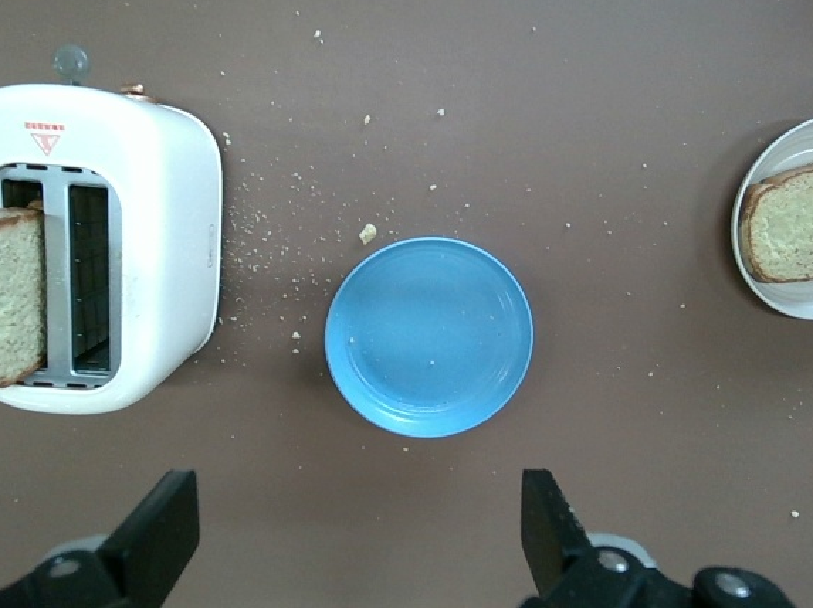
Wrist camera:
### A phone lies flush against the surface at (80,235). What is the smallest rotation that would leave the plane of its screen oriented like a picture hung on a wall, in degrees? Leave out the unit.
17

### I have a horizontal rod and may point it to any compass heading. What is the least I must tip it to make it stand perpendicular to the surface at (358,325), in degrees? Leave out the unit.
78

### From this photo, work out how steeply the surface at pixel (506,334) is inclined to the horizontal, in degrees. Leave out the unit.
15

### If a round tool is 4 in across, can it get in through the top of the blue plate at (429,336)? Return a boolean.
true

